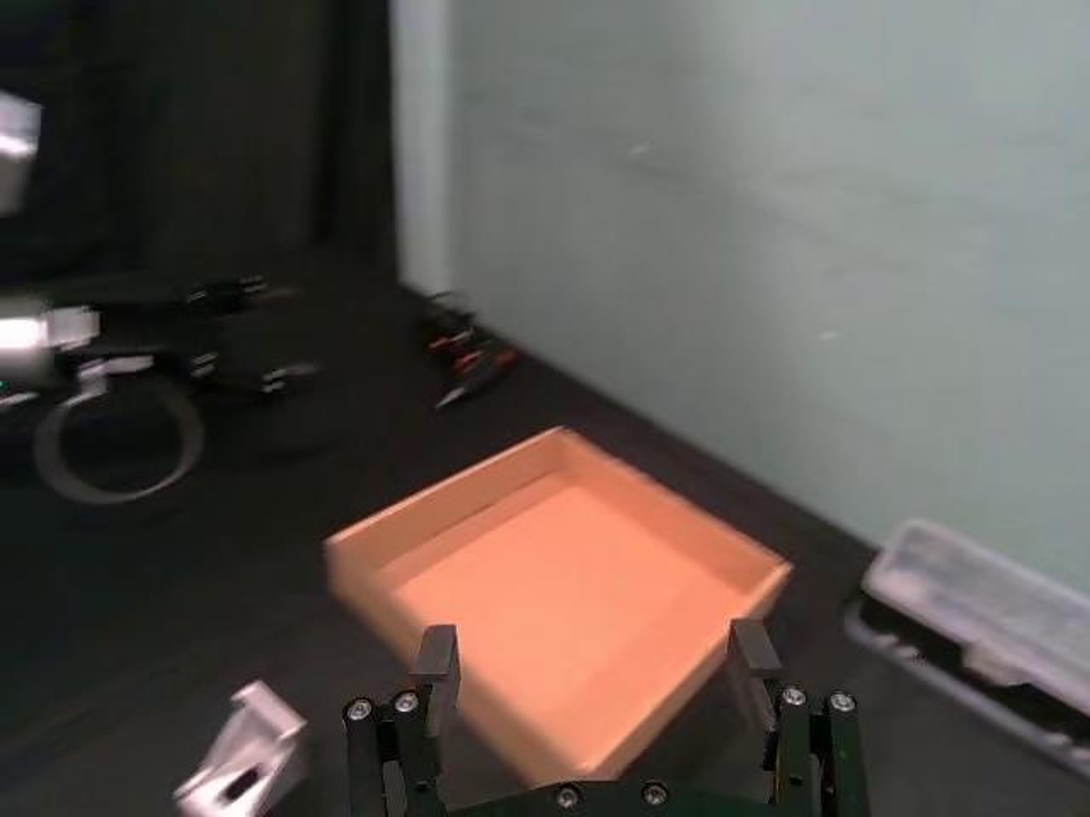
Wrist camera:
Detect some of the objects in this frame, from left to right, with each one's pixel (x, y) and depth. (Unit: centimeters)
- silver metal bracket: [94, 375], 39.6 cm
- silver metal bracket: [256, 759], 30.9 cm
- black and orange tool: [474, 361], 63.8 cm
- cardboard box tray: [588, 601], 42.8 cm
- clear plastic case: [1012, 623], 39.1 cm

